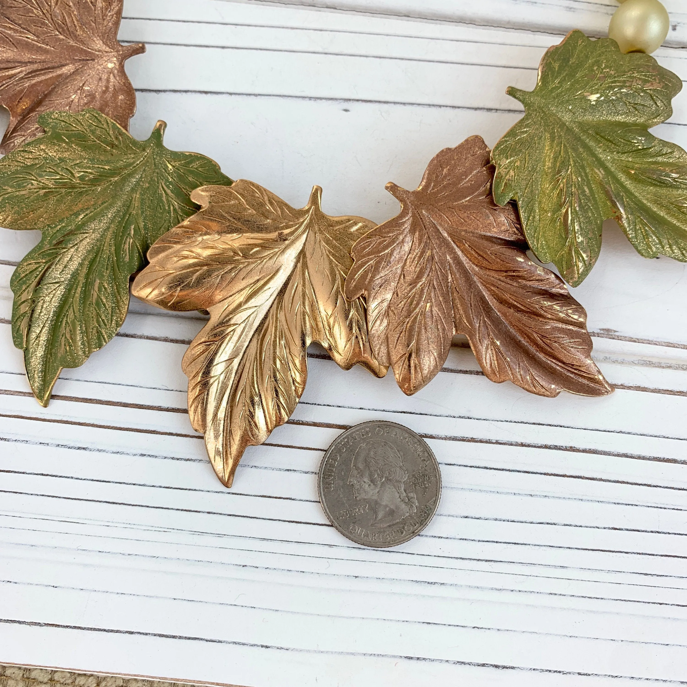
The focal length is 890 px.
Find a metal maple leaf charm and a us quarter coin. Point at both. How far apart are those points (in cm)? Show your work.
Metal maple leaf charm: pixel (255, 307), depth: about 17.0 cm
Us quarter coin: pixel (380, 483), depth: about 17.5 cm
Difference in the image plane: about 4.2 cm
Depth difference = 17.5 - 17.0 = 0.5 cm
Straight-line distance = sqrt(difference in the image plane^2 + depth difference^2) = sqrt(4.2^2 + 0.5^2) = 4.2 cm
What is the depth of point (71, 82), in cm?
17.7
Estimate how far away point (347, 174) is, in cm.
18.2
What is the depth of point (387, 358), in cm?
17.0
